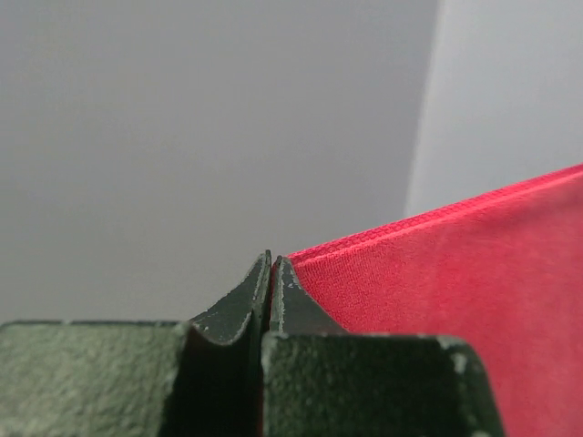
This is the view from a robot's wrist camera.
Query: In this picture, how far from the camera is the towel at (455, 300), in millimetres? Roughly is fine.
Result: ~204 millimeters
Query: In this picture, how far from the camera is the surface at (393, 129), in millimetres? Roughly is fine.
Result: ~843 millimeters
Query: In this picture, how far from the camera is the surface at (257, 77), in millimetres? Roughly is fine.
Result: ~601 millimeters
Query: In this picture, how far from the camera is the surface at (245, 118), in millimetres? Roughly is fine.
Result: ~618 millimeters
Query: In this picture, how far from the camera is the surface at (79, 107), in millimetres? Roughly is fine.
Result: ~476 millimeters
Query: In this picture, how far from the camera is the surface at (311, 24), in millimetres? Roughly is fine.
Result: ~617 millimeters
